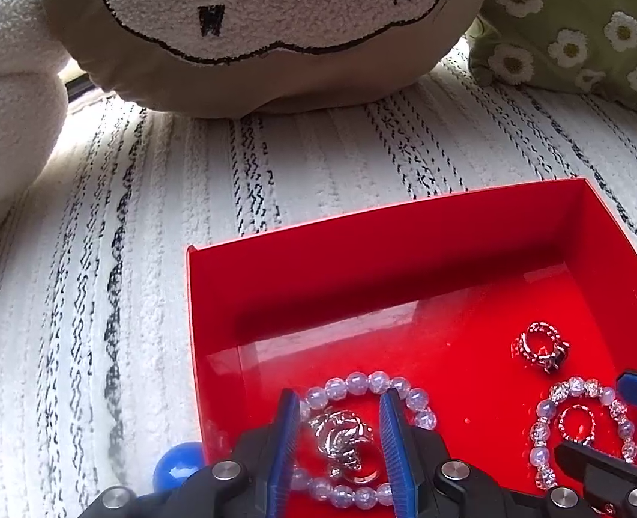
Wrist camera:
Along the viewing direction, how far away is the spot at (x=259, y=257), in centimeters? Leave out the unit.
15.2
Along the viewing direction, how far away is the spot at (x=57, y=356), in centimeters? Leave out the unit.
18.1
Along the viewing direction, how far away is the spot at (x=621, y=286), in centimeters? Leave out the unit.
14.2
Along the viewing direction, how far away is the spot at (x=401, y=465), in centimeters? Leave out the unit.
7.6
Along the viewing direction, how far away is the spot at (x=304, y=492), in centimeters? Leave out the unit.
13.3
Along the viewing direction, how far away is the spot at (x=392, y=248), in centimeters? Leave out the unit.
16.5
